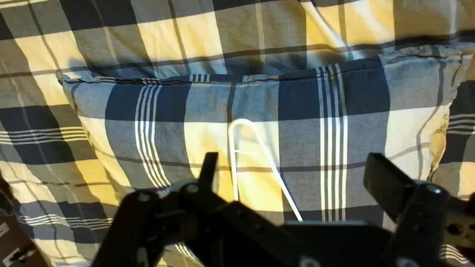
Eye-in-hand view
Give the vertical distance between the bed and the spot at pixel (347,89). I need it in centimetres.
8.9cm

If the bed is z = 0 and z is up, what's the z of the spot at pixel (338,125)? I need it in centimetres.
12.5cm

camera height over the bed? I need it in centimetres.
50.7cm

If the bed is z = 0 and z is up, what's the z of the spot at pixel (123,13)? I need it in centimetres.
0.0cm

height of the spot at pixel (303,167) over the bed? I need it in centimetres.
14.8cm

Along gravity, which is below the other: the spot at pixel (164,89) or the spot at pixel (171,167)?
the spot at pixel (164,89)

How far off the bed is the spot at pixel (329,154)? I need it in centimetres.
14.0cm

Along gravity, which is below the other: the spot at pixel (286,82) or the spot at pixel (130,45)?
the spot at pixel (130,45)

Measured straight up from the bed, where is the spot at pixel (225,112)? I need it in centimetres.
11.5cm

